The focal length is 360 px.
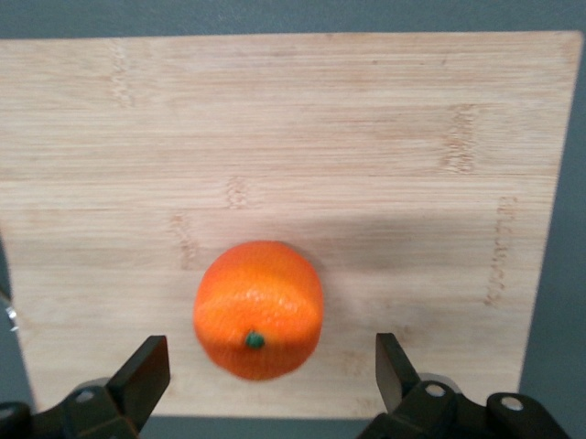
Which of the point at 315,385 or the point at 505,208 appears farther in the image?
the point at 315,385

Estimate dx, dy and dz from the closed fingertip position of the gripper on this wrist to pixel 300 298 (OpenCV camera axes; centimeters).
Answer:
(1.3, -2.7, 0.2)

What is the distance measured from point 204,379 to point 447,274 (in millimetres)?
170

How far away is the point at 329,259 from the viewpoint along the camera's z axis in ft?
0.691

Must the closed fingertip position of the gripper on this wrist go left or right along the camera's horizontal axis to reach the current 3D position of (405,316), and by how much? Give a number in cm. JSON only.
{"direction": "right", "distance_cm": 7.8}

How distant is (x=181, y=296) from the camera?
22.0 centimetres

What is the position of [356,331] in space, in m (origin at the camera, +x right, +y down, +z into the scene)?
(0.038, 0.068, 0.222)

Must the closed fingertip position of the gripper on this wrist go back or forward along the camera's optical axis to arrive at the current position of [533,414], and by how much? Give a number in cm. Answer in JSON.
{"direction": "back", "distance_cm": 7.2}

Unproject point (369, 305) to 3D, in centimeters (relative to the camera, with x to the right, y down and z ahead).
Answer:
(4.5, 5.0, 21.7)

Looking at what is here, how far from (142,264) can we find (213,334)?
0.259 ft

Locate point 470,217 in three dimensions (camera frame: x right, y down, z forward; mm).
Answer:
(100, -4, 202)

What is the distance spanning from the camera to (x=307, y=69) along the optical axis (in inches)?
7.25

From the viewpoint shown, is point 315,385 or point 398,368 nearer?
point 398,368

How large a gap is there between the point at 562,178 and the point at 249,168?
0.179 m

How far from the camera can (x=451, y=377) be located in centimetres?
22.9

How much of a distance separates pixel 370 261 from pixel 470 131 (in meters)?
0.090

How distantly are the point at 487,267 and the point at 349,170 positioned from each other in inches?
4.00

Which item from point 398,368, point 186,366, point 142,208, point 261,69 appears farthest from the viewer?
point 186,366

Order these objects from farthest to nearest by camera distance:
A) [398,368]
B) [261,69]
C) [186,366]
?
[186,366] > [261,69] > [398,368]

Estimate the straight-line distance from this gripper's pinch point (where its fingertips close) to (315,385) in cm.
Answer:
8.6

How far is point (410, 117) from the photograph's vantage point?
0.189 m

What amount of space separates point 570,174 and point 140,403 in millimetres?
243

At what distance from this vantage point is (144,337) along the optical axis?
0.228m

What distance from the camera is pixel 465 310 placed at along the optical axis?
0.711 ft

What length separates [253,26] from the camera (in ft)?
0.619

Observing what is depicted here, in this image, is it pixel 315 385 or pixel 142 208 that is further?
pixel 315 385

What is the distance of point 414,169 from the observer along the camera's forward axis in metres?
0.196
